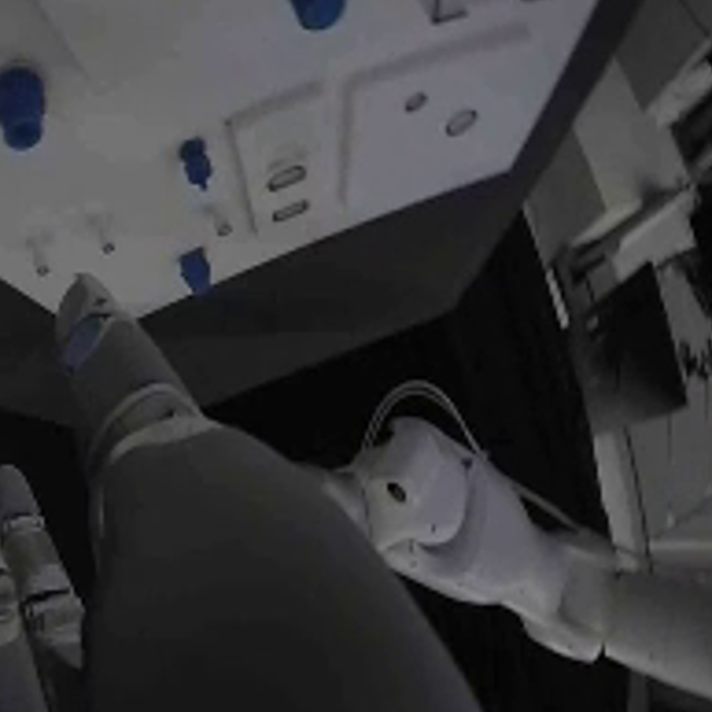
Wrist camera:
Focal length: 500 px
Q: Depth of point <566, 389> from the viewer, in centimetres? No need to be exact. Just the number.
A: 158
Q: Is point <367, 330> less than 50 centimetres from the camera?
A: No
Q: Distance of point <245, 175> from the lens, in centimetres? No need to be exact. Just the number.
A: 28
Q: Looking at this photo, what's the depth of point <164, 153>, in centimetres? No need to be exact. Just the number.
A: 24
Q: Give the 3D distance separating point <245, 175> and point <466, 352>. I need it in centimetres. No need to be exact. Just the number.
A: 132
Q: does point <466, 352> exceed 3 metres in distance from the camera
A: No
